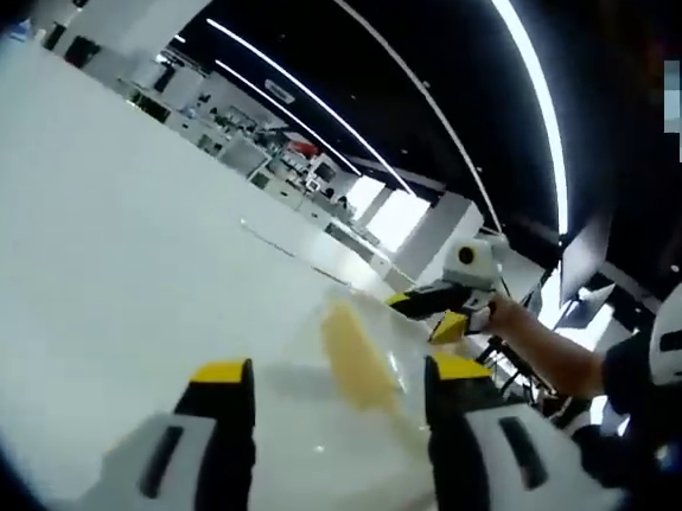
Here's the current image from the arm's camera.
> Compare the spot at (151,85) with the spot at (244,325): which one is closer to the camera?
The spot at (244,325) is in front.
> Tell me if the spot at (199,319) is beyond 95mm from the camera.
Yes
> depth from camera for the spot at (179,366)
Measure in millimetres. Roughly is fine.
About 116mm.
> Depth to the spot at (163,181), please. Measure in millimetres. Roughly is fine.
Approximately 317mm.
> The spot at (151,85) to the spot at (376,457), how far, in millimetres? Roughly is fine.
~2930mm
